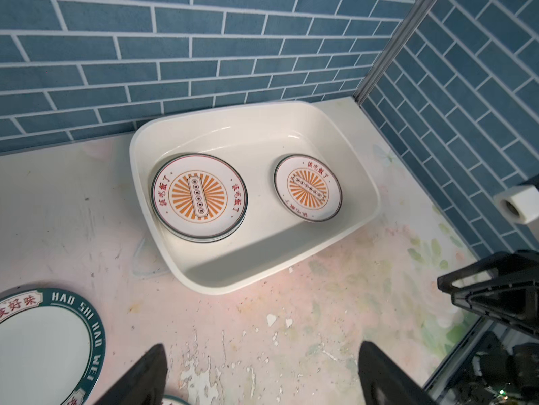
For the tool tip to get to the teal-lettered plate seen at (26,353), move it 316 mm left, 197 mm down and 141 mm forward.
